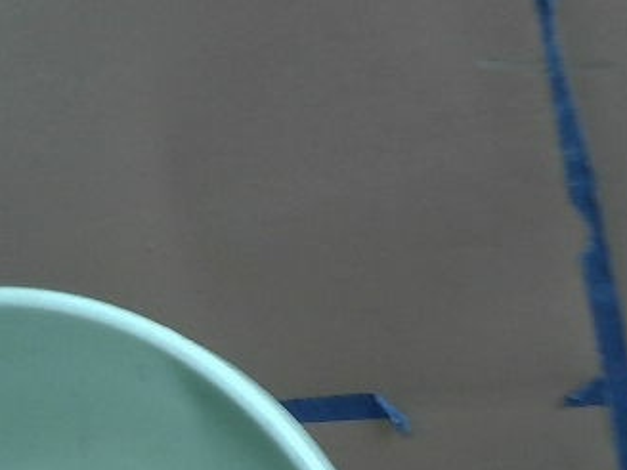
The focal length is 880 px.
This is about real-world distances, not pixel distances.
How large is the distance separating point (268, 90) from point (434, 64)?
75 millimetres

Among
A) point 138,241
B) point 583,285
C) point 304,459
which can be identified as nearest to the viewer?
point 304,459

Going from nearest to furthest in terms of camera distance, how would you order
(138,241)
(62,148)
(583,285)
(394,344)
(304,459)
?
(304,459)
(583,285)
(394,344)
(138,241)
(62,148)

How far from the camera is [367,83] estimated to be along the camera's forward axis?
0.343 meters

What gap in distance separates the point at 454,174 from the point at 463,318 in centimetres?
5.2

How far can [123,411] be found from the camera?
190 mm

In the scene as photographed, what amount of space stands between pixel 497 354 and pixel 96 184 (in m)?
0.208

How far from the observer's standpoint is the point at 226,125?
37.8 cm

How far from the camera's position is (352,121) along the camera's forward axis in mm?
346

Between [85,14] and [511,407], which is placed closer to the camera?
[511,407]

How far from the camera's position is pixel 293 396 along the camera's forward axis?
35.6 centimetres

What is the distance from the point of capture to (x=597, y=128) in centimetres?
29.7

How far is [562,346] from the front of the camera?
0.302 m

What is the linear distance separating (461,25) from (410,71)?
0.026m

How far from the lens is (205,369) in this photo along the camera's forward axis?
184 mm

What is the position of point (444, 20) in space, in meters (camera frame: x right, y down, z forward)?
(0.049, -0.081, 0.327)

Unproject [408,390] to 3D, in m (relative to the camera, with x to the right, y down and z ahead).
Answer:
(0.035, 0.058, 0.331)

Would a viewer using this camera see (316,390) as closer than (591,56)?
No

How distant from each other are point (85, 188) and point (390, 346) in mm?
174

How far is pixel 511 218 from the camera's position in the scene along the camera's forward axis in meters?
0.312

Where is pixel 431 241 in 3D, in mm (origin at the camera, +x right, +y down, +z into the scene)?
(44, 2, 328)

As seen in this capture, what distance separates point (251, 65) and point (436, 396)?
156 millimetres

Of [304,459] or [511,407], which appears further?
[511,407]
